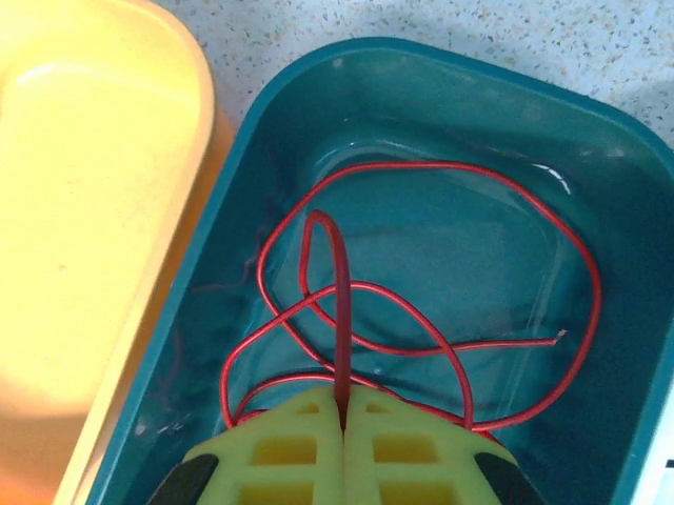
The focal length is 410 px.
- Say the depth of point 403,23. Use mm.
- 217 millimetres
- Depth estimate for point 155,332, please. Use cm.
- 14.3 centimetres
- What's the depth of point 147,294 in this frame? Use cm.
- 14.5 centimetres
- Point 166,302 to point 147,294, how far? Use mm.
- 8 millimetres
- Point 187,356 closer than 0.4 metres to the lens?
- yep
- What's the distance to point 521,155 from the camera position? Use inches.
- 7.2 inches
